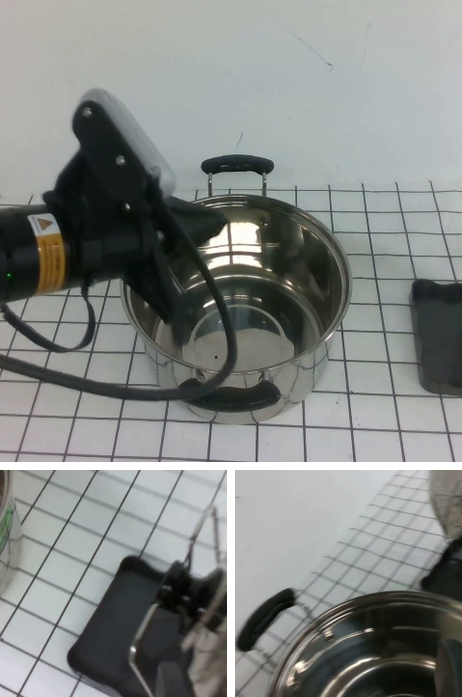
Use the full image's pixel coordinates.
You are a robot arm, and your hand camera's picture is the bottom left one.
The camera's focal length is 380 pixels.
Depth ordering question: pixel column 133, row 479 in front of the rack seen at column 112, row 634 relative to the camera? No
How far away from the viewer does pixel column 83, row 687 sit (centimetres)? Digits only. 39.0
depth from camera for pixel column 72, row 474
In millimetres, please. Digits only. 483
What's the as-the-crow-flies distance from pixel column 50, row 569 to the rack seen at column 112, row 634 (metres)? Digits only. 0.103
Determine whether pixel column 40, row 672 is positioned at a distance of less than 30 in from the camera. Yes
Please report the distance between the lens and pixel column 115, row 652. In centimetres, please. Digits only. 40.4
